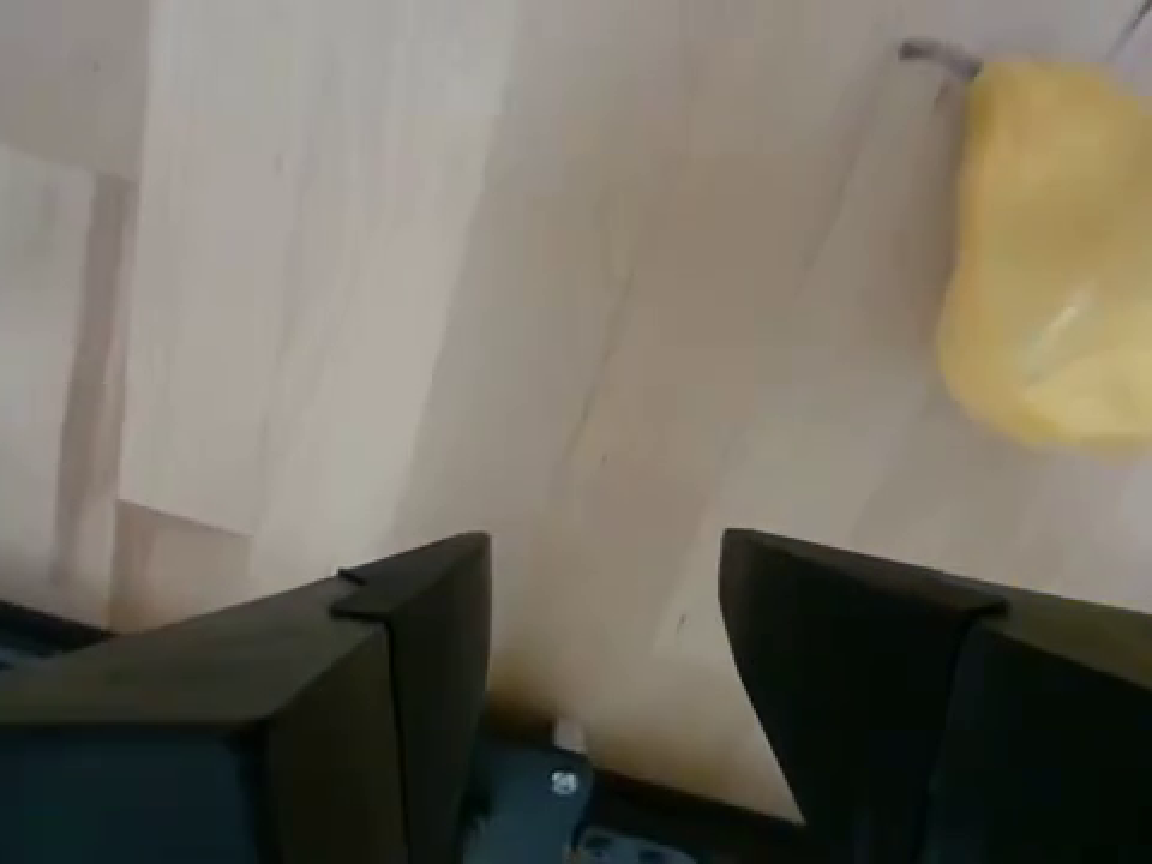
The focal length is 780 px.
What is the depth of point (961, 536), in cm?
25.5
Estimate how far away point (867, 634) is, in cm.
7.2
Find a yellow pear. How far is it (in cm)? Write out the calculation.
Location: (1112, 325)
Opposite edges: (1101, 448), (1145, 103)
Apparent span = √((1145 - 1101)² + (448 - 103)²) = 348 px
Real span ≈ 7.7 cm
Distance from the camera = focal length · real span / apparent span = 780 · 7.7 / 348 = 17.3 cm
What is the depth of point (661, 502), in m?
0.258
